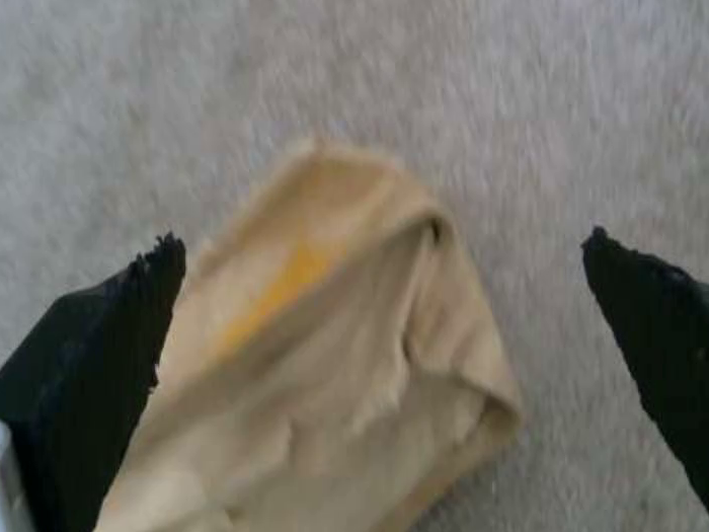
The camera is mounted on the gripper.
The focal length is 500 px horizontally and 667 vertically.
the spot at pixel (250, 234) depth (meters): 0.193
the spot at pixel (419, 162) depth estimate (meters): 0.191
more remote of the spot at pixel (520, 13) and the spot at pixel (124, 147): spot at pixel (124, 147)
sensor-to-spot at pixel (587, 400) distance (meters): 0.158
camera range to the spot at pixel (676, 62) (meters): 0.177
